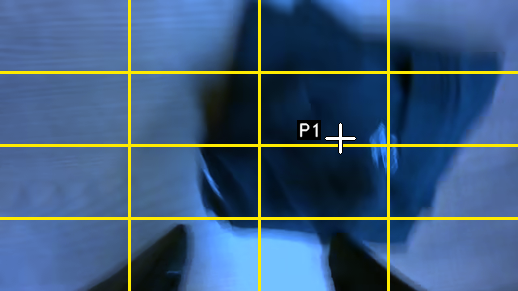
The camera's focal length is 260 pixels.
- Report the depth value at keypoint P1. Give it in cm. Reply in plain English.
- Seen from the camera, keypoint P1 lies at a depth of 17.7 cm.
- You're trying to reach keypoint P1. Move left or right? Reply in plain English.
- Relative to the gripper, keypoint P1 is on the right.
